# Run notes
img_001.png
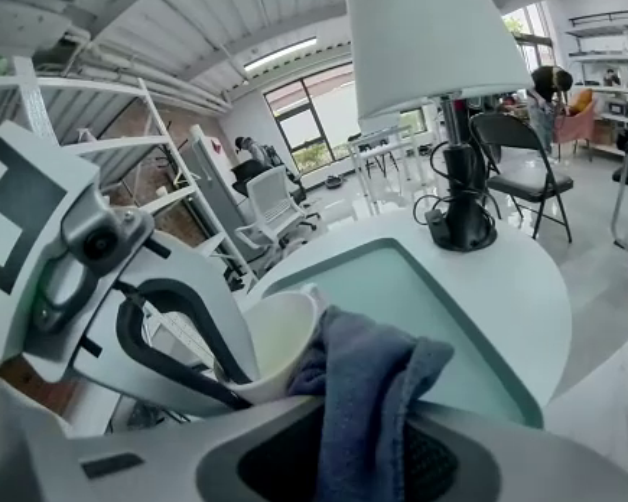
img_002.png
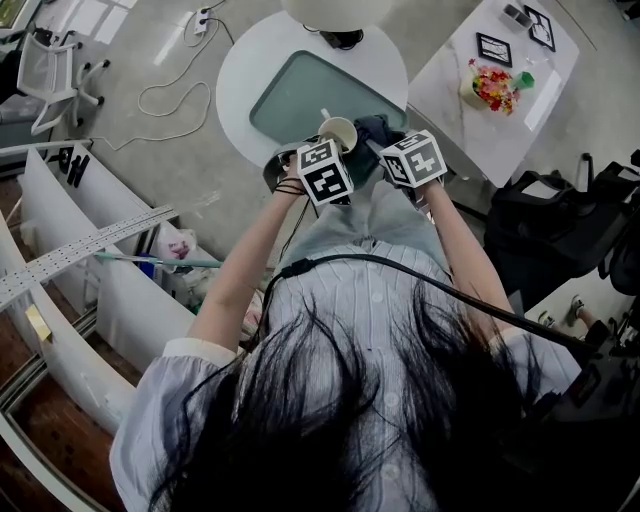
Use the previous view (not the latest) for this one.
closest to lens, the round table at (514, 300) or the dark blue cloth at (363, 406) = the dark blue cloth
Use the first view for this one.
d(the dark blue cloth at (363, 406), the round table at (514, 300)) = 0.20 meters
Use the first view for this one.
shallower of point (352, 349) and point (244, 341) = point (352, 349)
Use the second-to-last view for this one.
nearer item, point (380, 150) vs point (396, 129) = point (396, 129)
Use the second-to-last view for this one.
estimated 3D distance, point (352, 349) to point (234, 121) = 5.26 meters
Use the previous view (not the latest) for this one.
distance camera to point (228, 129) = 4.30 meters
